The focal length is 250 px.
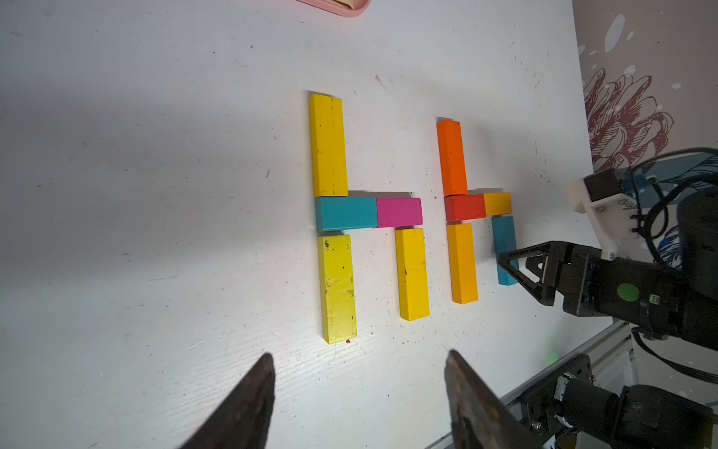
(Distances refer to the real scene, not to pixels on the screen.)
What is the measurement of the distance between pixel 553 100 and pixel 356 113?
0.437 metres

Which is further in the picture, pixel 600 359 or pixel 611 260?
pixel 600 359

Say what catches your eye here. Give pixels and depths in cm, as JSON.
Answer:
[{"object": "short amber block", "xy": [498, 202], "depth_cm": 35.1}]

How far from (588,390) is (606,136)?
499 millimetres

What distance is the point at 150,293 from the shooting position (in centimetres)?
17.5

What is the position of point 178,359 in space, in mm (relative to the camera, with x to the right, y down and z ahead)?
(-128, 92, 179)

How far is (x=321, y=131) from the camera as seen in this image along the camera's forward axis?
0.755 ft

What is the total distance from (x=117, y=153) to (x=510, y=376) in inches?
19.12

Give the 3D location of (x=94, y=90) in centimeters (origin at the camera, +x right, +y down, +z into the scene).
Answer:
(-17.8, -8.2, 16.9)

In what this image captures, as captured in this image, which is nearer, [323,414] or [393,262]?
[323,414]

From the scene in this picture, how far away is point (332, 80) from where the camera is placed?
25.5 centimetres

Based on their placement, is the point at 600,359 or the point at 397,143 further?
the point at 600,359

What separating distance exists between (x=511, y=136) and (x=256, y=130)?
15.04 inches

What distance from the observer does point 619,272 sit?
0.237 m

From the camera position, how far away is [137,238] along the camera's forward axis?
0.174 meters

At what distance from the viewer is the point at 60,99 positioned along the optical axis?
16.1cm

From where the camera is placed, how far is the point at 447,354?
0.979 feet

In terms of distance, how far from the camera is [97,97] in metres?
0.170
